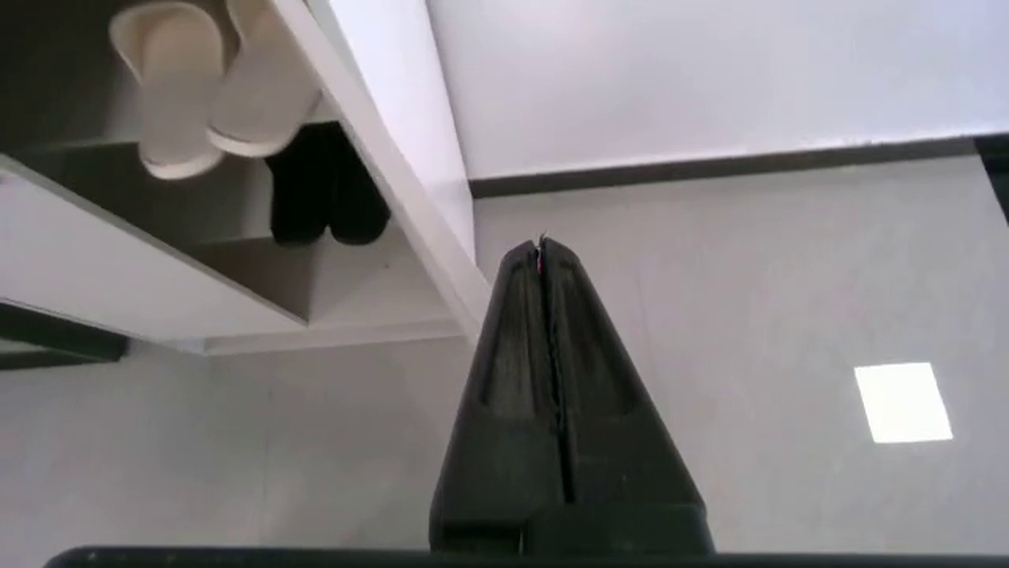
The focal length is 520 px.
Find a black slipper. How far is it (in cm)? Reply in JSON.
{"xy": [303, 168], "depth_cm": 75.9}
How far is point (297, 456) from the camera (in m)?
1.073
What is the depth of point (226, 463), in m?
1.075
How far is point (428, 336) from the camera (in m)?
1.107
